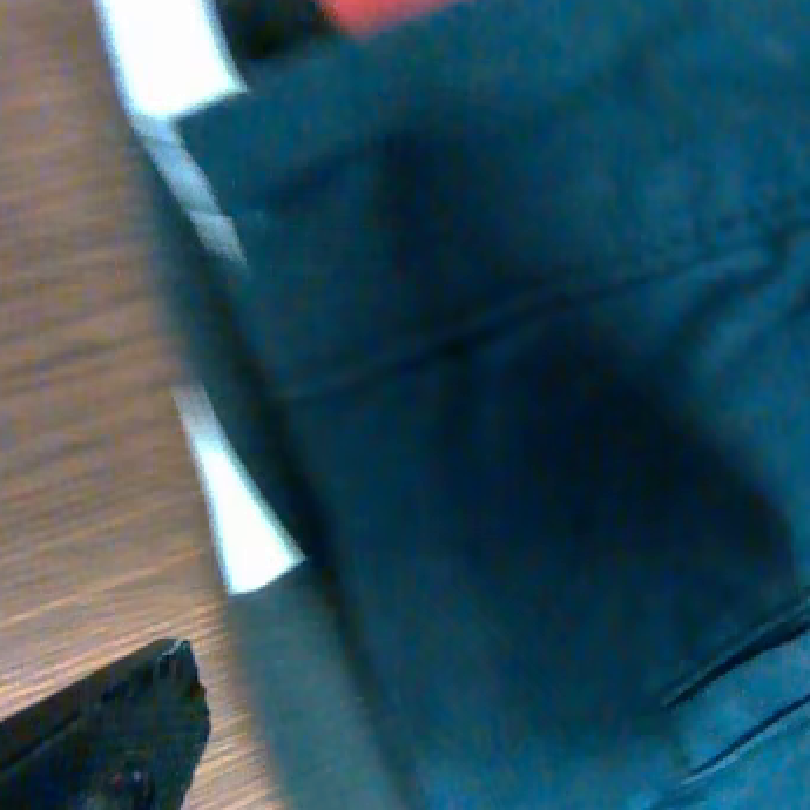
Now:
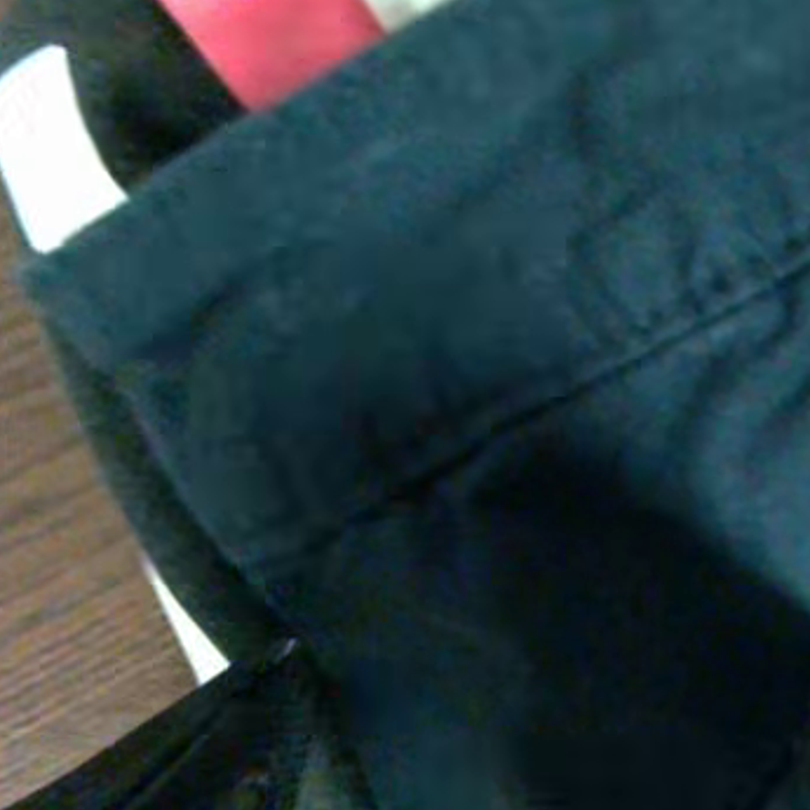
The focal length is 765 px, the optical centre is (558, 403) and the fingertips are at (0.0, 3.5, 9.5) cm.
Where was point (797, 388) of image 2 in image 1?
[774, 321]
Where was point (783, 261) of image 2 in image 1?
[776, 215]
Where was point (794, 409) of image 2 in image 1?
[770, 338]
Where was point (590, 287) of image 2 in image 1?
[623, 208]
